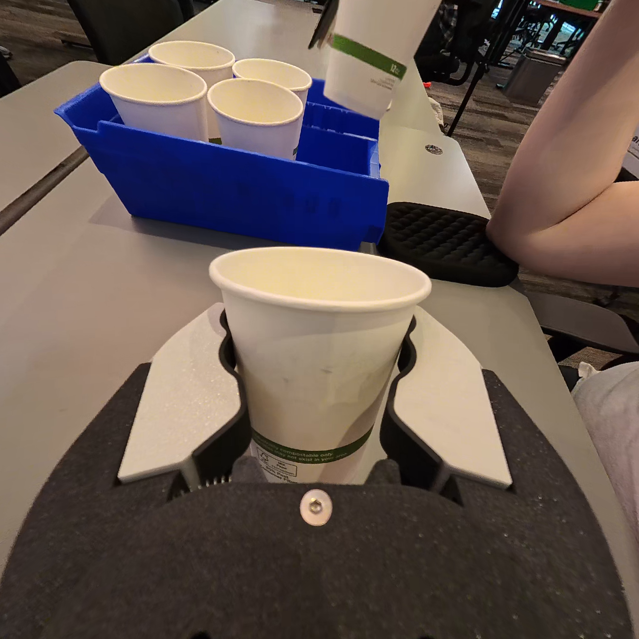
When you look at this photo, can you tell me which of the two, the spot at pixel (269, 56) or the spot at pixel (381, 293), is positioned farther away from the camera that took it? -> From the camera's viewpoint, the farther of the spot at pixel (269, 56) and the spot at pixel (381, 293) is the spot at pixel (269, 56).
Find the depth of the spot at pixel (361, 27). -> The spot at pixel (361, 27) lies at roughly 20.5 centimetres from the camera.
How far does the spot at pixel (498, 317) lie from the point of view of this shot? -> The estimated depth of the spot at pixel (498, 317) from the camera is 30.7 centimetres.
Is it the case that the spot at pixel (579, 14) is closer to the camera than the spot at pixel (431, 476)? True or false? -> False
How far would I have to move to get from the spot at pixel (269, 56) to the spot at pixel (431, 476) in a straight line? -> The straight-line distance between the spot at pixel (269, 56) and the spot at pixel (431, 476) is 105.4 centimetres.
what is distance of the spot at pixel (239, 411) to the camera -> Seen from the camera, the spot at pixel (239, 411) lies at a depth of 7.2 centimetres.
